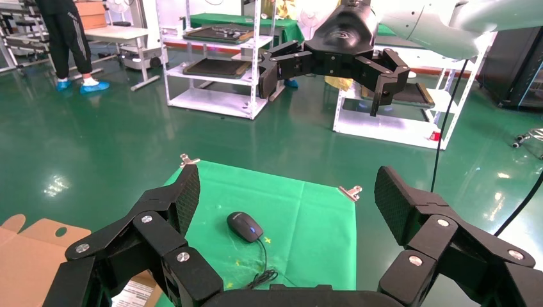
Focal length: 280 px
1. What's the camera depth reading for the surface at x=257, y=252, in cm? Use a full sentence.
The camera is separated from the surface at x=257, y=252 by 67.0 cm.
2. does the surface at x=259, y=268 sit further than 50 cm away from the lens
Yes
3. Need depth of the surface at x=247, y=233 from the camera. (Unit: cm) Use a full sentence.
The camera's distance to the surface at x=247, y=233 comes out to 69.4 cm.
